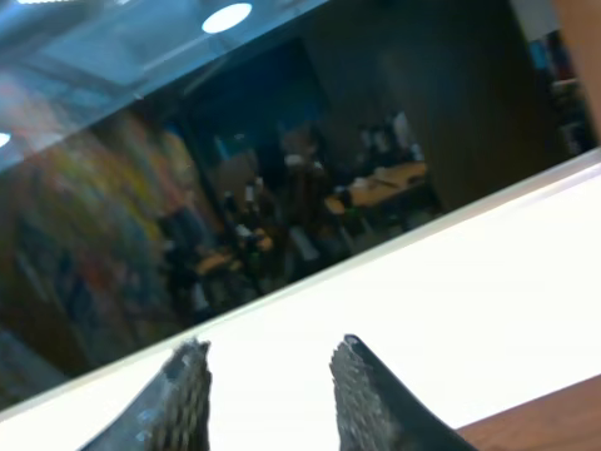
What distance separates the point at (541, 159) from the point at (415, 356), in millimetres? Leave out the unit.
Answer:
456
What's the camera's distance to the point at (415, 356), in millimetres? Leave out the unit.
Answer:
777
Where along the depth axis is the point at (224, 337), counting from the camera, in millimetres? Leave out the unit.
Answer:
751
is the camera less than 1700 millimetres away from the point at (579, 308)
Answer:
Yep.
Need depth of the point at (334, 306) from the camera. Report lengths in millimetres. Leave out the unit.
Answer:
754
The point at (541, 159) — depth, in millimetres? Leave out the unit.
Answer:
838
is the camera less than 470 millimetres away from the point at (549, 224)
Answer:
Nope.
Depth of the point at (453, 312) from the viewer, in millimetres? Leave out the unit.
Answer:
771
